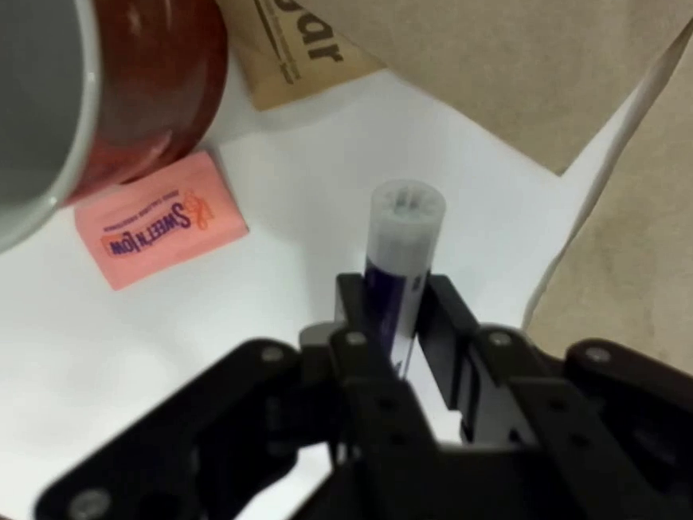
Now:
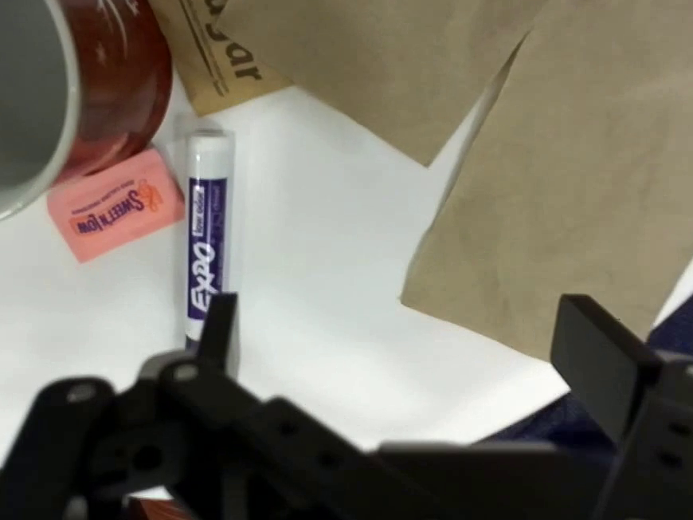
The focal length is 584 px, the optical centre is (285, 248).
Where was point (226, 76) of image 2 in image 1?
[297, 57]
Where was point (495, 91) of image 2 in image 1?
[663, 73]
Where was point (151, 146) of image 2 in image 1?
[200, 148]
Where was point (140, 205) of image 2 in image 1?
[186, 221]
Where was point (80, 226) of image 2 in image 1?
[113, 246]
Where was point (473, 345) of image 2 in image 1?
hidden
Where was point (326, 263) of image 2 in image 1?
hidden
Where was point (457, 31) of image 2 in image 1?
out of view
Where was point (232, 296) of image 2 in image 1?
moved
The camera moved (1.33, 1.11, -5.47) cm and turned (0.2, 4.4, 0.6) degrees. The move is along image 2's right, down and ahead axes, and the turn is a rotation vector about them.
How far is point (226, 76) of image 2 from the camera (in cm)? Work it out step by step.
Match in image 1: (297, 57)
Lens distortion: small
Without the rotation = (297, 57) rotated by (-0.2, -4.4, -0.6) degrees = (250, 59)
Parallax in x = 250 − 226 = 24 px
Pixels from centre = 250 − 285 = -35 px
Depth = (focal length × move right − pixels from centre × move ahead) / parallax = (584 × 1.33 − (-35) × (-5.47)) / 24 = (776.72 − 191.45) / 24 = 585.27 / 24 = 24.4 cm
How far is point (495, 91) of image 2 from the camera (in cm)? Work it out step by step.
Match in image 1: (663, 73)
Lens distortion: small
Without the rotation = (663, 73) rotated by (-0.2, -4.4, -0.6) degrees = (600, 79)
Parallax in x = 600 − 495 = 105 px
Pixels from centre = 600 − 285 = 315 px
Depth = (focal length × move right − pixels from centre × move ahead) / parallax = (584 × 1.33 − 315 × (-5.47)) / 105 = (776.72 − (-1723.05)) / 105 = 2499.77 / 105 = 23.8 cm
